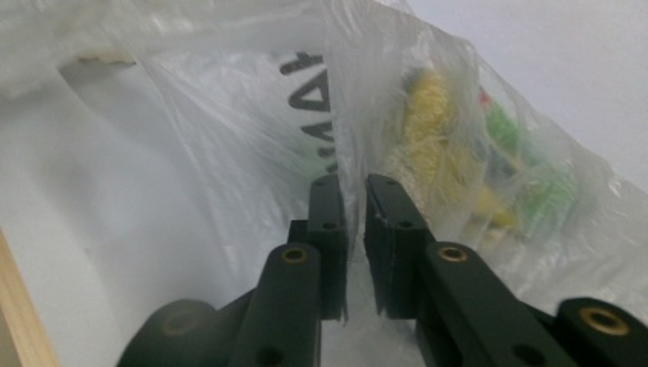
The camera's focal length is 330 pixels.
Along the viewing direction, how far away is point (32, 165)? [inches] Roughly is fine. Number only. 9
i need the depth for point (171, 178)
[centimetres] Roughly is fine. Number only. 23
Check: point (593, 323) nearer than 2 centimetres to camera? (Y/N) N
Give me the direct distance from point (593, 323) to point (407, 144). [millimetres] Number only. 127
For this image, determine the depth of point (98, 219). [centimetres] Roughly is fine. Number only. 22
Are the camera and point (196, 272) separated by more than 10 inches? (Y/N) N
